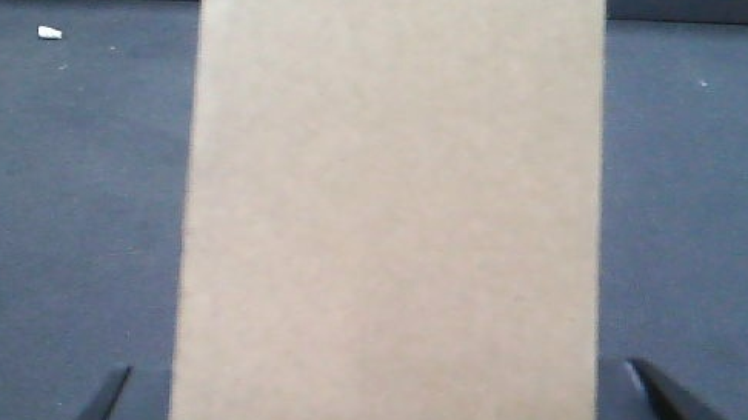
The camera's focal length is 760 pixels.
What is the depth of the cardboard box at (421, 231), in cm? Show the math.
Real span ≈ 4.8 cm
Edge pixels: (183, 226), (598, 235)
Span in pixels = √((598 - 183)² + (235 - 226)²) = 415 px
Depth = focal length · real span / span in pixels = 760 · 4.8 / 415 = 8.8 cm
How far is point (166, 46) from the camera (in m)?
0.97
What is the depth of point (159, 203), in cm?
68.8
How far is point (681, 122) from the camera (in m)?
0.77
